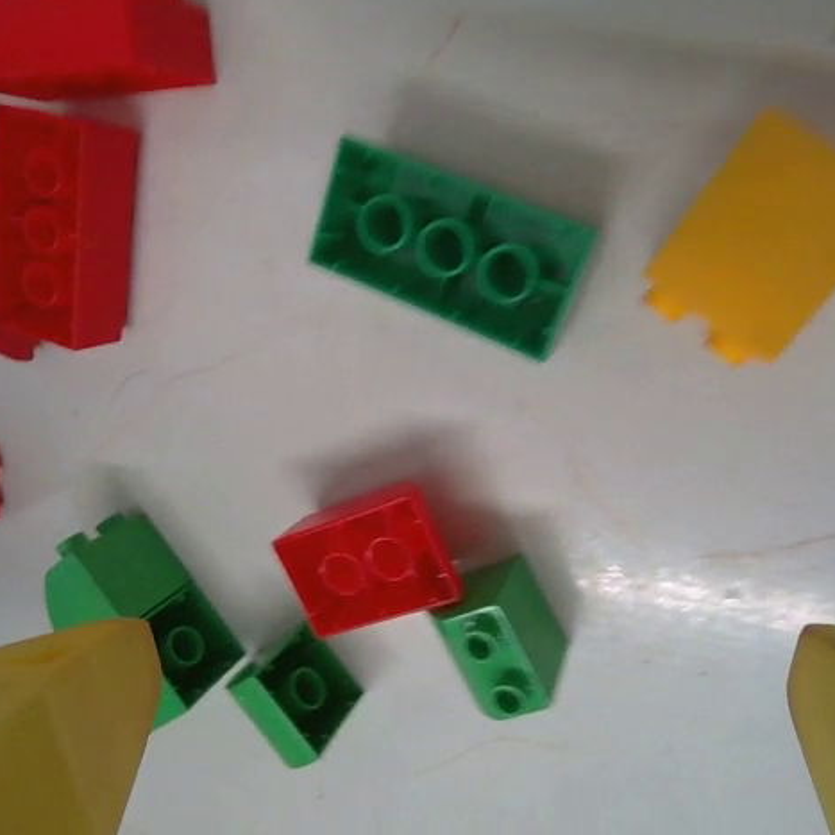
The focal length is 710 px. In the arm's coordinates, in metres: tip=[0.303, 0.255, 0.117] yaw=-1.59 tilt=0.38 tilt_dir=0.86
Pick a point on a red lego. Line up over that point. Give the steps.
Red lego: pixel (367, 562)
Spot straight below the gripper: (584, 450)
Offset right in the image ~ -0.054 m
Offset up in the image ~ -0.031 m
Image right, in the arm's axes = (cos(yaw), sin(yaw)) = (cos(-1.59), sin(-1.59)) = (-0.019, -1.000)
Image up, in the arm's axes = (-sin(yaw), cos(yaw)) = (1.000, -0.019)
Move = offset right * image right + offset up * image up = -0.054 * (-0.019, -1.000) + (-0.031) * (1.000, -0.019) = (-0.030, 0.055) m
Goal = tip + move = (0.303, 0.255) + (-0.030, 0.055) = (0.273, 0.310) m
Length of the move = sqrt((-0.030)**2 + 0.055**2) = 0.063 m
Lined up before the move (within 0.02 m)? 0.063 >= 0.02, so no
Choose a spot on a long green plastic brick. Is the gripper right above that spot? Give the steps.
Long green plastic brick: pixel (465, 253)
Spot straight below the gripper: (584, 450)
Offset right in the image ~ -0.026 m
Offset up in the image ~ 0.052 m
Image right, in the arm's axes = (cos(yaw), sin(yaw)) = (cos(-1.59), sin(-1.59)) = (-0.019, -1.000)
Image up, in the arm's axes = (-sin(yaw), cos(yaw)) = (1.000, -0.019)
Move = offset right * image right + offset up * image up = -0.026 * (-0.019, -1.000) + 0.052 * (1.000, -0.019) = (0.052, 0.025) m
Goal = tip + move = (0.303, 0.255) + (0.052, 0.025) = (0.355, 0.280) m
Length of the move = sqrt(0.052**2 + 0.025**2) = 0.058 m
Lined up (within 0.02 m)? 0.058 >= 0.02, so no
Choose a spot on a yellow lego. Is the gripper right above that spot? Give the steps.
Yellow lego: pixel (792, 210)
Spot straight below the gripper: (584, 450)
Offset right in the image ~ 0.042 m
Offset up in the image ~ 0.060 m
Image right, in the arm's axes = (cos(yaw), sin(yaw)) = (cos(-1.59), sin(-1.59)) = (-0.019, -1.000)
Image up, in the arm's axes = (-sin(yaw), cos(yaw)) = (1.000, -0.019)
Move = offset right * image right + offset up * image up = 0.042 * (-0.019, -1.000) + 0.060 * (1.000, -0.019) = (0.059, -0.043) m
Goal = tip + move = (0.303, 0.255) + (0.059, -0.043) = (0.362, 0.212) m
Length of the move = sqrt(0.059**2 + (-0.043)**2) = 0.073 m
Lined up (within 0.02 m)? 0.073 >= 0.02, so no
